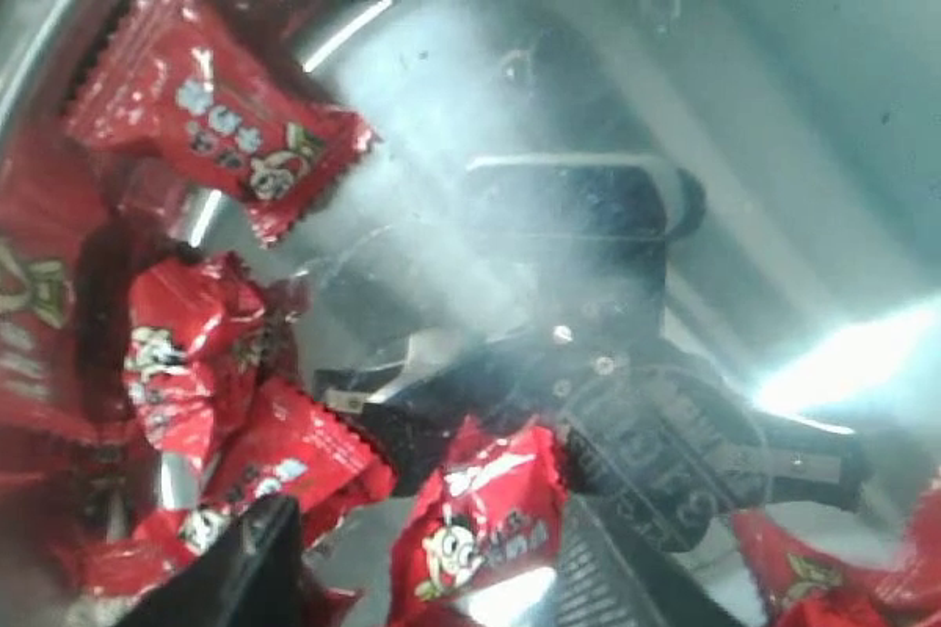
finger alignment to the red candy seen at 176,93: left 1.5 inches and up 2.6 inches
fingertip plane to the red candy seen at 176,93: 0.8 inches
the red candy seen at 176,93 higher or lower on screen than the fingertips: higher
